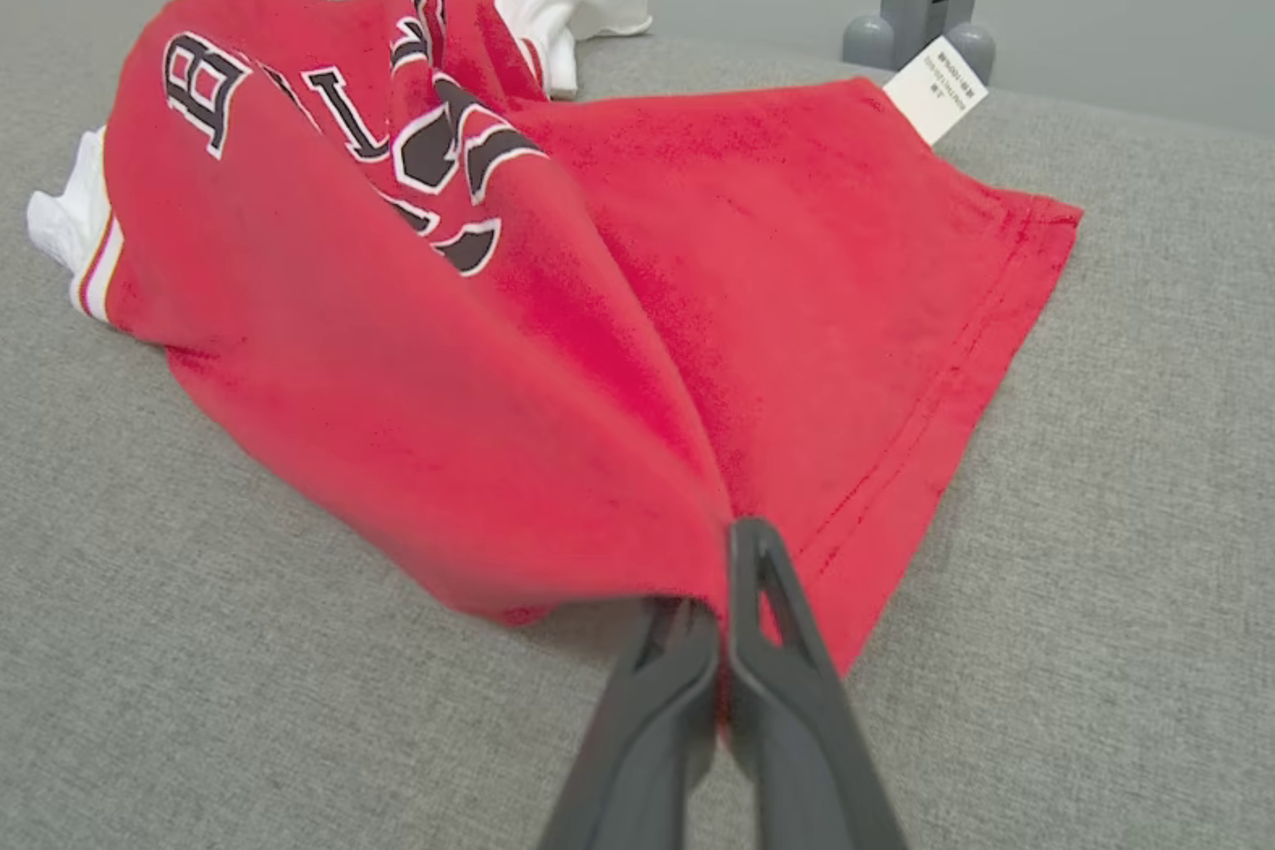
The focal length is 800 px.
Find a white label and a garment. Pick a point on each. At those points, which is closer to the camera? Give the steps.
White label: at (932, 88), depth ≈ 26.2 cm
Garment: at (724, 301), depth ≈ 22.2 cm
Depths: 22.2 < 26.2
Closer to the camera: garment
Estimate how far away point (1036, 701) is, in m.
0.179
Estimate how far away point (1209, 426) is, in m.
0.221
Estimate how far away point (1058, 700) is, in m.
0.179
